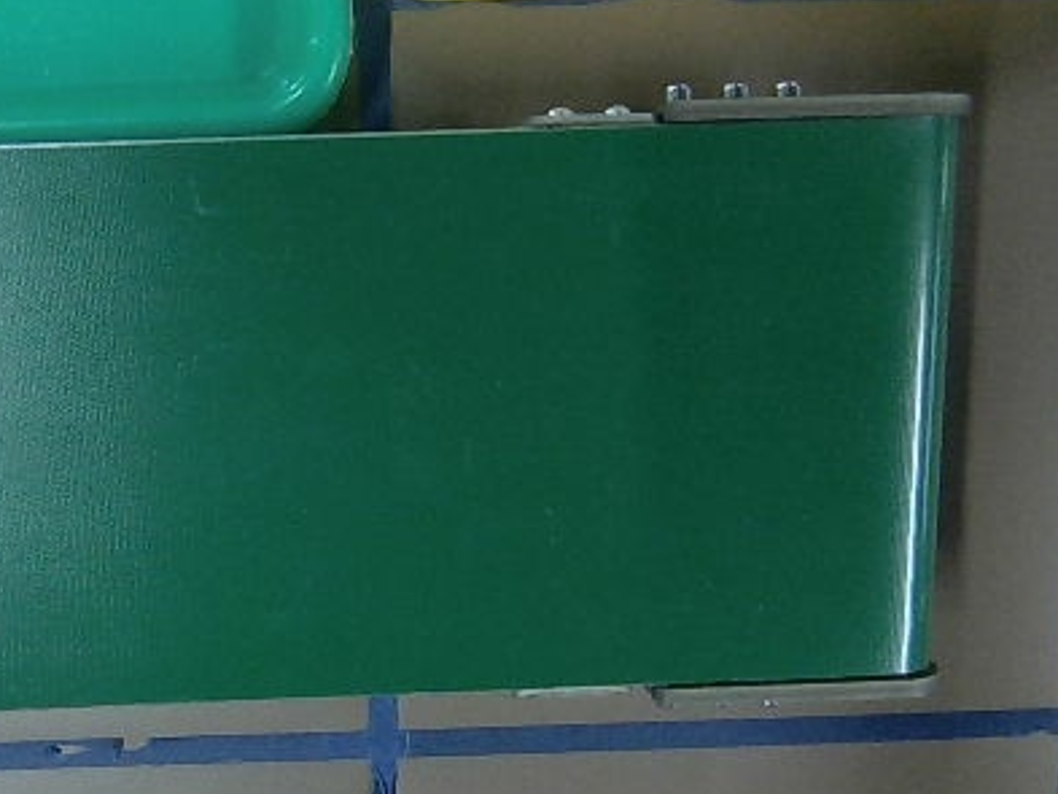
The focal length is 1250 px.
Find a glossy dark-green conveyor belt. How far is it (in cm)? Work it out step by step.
Position in the image: (114, 423)
Endpoints: (212, 140), (231, 696)
Apparent span = sqrt((231 - 212)^2 + (696 - 140)^2) = 556 px
Actual span ≈ 14.7 cm
Depth = focal length * actual span / apparent span = 1250 * 14.7 / 556 = 33.0 cm
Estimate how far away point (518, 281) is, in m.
0.323
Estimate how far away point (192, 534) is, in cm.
33.5
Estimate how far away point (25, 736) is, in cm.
41.8
